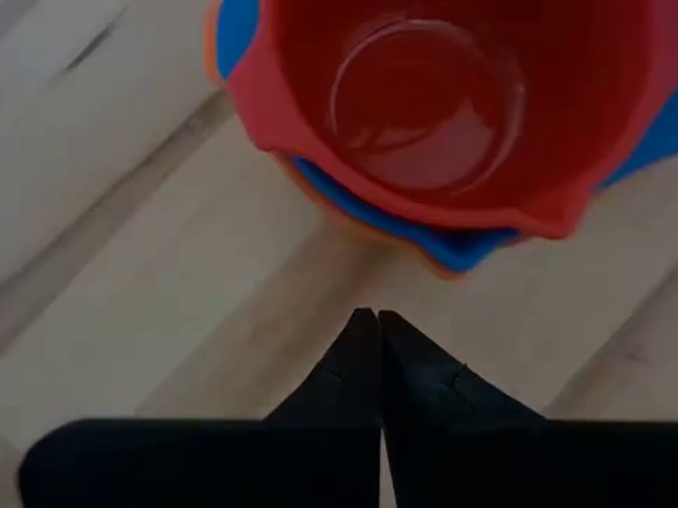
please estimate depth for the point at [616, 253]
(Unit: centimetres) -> 14.8 cm
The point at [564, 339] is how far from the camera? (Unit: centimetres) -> 14.6 cm
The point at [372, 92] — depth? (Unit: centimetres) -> 13.7 cm
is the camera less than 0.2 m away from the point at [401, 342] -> Yes
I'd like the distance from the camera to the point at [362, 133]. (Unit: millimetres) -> 137 mm
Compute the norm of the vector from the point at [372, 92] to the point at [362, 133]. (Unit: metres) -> 0.013 m
